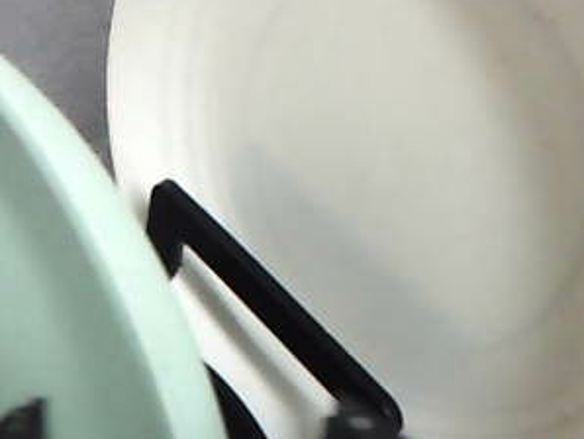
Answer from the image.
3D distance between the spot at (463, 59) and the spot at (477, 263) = 5 centimeters
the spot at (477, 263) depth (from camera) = 25 centimeters
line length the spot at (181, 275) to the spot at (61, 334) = 13 centimeters
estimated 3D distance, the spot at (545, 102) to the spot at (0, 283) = 13 centimeters
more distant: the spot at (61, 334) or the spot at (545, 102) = the spot at (545, 102)
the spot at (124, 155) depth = 30 centimeters
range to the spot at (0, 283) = 18 centimeters
